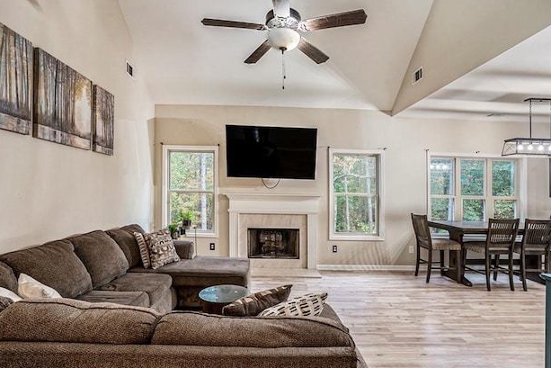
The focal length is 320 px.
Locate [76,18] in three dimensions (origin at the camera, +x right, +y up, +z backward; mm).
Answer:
(-1963, 1635, -3181)

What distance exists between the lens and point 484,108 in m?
4.92

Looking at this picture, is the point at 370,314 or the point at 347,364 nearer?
the point at 347,364

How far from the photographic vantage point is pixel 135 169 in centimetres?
470

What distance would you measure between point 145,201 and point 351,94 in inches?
149

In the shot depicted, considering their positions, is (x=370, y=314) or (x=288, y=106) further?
(x=288, y=106)

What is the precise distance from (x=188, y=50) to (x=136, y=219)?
8.53 feet

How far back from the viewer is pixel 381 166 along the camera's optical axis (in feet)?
18.6

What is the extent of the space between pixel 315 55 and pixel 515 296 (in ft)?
13.4

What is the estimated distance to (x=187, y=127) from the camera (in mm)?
5603

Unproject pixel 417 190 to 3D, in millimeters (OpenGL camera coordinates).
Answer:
(2515, -112, -5665)

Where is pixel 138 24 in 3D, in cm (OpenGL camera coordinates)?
(-185, 216, -436)

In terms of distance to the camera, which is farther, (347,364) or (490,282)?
(490,282)

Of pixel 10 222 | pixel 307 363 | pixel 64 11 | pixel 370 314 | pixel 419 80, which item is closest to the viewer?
pixel 307 363

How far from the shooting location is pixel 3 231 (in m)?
2.28

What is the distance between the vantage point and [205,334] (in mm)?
1180

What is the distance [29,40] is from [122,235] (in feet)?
6.71

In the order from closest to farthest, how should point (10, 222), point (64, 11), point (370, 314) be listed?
point (10, 222) → point (64, 11) → point (370, 314)

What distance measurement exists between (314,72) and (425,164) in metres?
2.57

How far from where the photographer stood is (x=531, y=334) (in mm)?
3157

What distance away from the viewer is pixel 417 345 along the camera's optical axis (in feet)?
9.54

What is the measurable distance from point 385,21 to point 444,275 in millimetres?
3981

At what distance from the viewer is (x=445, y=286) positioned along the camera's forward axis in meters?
4.65
